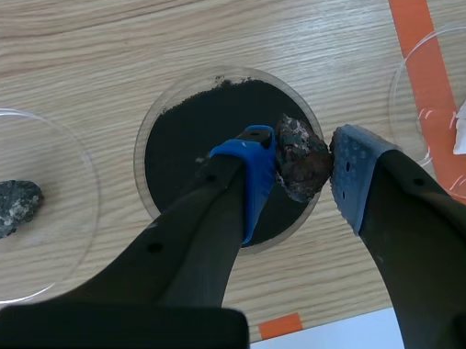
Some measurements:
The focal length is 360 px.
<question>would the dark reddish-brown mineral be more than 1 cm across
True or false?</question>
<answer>true</answer>
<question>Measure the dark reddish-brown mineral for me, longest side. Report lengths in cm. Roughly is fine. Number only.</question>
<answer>3</answer>
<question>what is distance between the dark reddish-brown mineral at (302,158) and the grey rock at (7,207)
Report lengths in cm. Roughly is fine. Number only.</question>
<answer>14</answer>
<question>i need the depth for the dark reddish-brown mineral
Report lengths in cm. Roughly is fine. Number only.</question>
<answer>14</answer>
